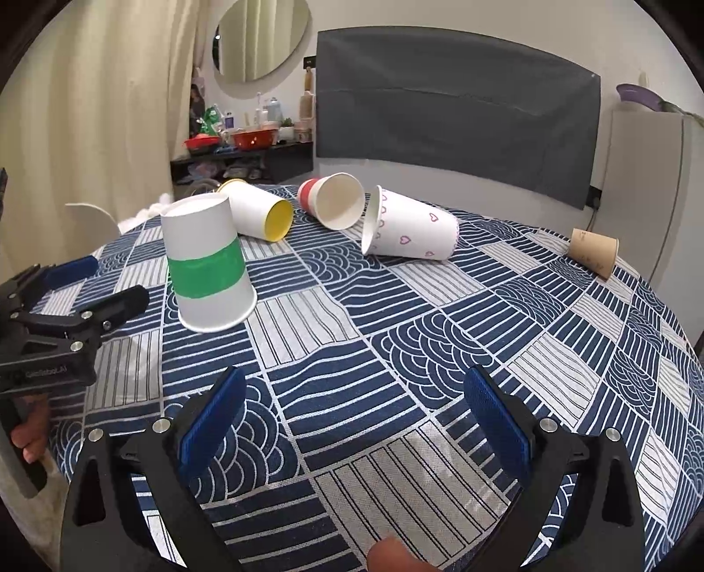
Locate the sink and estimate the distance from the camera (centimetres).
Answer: I'd need a view that shows the sink, and this one doesn't.
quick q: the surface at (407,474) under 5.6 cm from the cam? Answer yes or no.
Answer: No
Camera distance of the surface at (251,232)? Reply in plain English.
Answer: The depth of the surface at (251,232) is 30.1 cm.
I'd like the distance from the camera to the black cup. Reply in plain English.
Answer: I don't see any black cup in this image.
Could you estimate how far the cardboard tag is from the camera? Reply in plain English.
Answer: The camera can't see the cardboard tag from here.
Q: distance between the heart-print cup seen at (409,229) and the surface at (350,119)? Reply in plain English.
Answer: The 3D distance between the heart-print cup seen at (409,229) and the surface at (350,119) comes to 94.6 cm.
